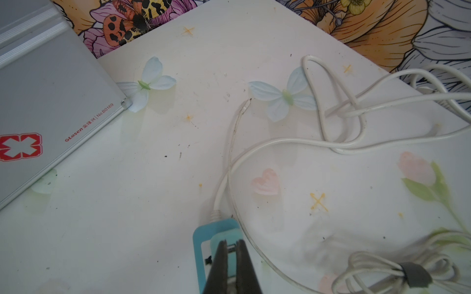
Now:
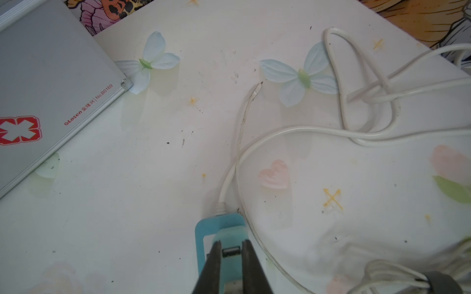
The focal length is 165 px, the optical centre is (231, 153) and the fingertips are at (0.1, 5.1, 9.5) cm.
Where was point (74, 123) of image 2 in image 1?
[74, 140]
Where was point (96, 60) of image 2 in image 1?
[101, 82]
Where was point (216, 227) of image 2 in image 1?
[212, 232]
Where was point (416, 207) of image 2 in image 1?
[389, 206]
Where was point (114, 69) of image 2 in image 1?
[116, 89]
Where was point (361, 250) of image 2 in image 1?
[345, 247]
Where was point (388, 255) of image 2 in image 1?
[368, 248]
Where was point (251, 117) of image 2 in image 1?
[241, 129]
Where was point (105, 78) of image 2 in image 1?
[107, 97]
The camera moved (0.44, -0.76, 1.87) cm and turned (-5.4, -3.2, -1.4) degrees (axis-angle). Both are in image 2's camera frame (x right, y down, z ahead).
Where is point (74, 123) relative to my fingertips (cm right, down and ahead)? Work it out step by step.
Match in image 1: (74, 140)
Lens distortion: small
Corrected for the turn = (74, 140) rotated by (5.4, 3.2, 1.4) degrees = (89, 122)
Parallax in x = 89 - 74 = 15 px
Pixels from centre = 89 - 231 = -142 px
Depth = (focal length × move right - pixels from centre × move ahead) / parallax = (165 × 0.44 - (-142) × 1.87) / 15 = (72.6 - (-265.54)) / 15 = 338.14 / 15 = 22.5 cm
Right of the camera ≈ -21.5 cm
Down from the camera ≈ -3.9 cm
From the fingertips = (right, down, depth) - fingertips = (-21.5, -3.9, 22.5) - (0.1, 5.1, 9.5) = (-21.6, -9.0, 13.0) cm
Between the fingers? no
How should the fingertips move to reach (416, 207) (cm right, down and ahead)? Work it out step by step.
Match in image 1: (389, 206)
Lens distortion: small
Corrected for the turn = (389, 206) rotated by (5.4, 3.2, 1.4) degrees = (402, 196)
Parallax in x = 402 - 416 = -14 px
Pixels from centre = 402 - 231 = 171 px
Depth = (focal length × move right - pixels from centre × move ahead) / parallax = (165 × 0.44 - 171 × 1.87) / (-14) = (72.6 - 319.77) / (-14) = -247.17 / (-14) = 17.7 cm
Right of the camera ≈ 20.0 cm
Down from the camera ≈ 5.3 cm
From the fingertips = (right, down, depth) - fingertips = (20.0, 5.3, 17.7) - (0.1, 5.1, 9.5) = (19.9, 0.2, 8.2) cm
Between the fingers? no
